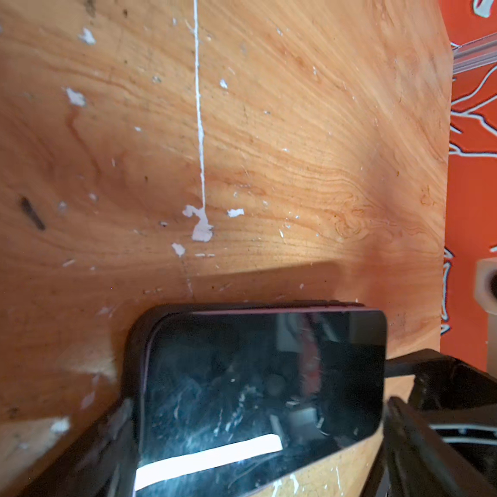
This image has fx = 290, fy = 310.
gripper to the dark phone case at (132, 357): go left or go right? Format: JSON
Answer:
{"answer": "left"}
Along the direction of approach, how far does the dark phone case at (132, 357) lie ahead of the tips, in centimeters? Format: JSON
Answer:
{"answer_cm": 0.9}
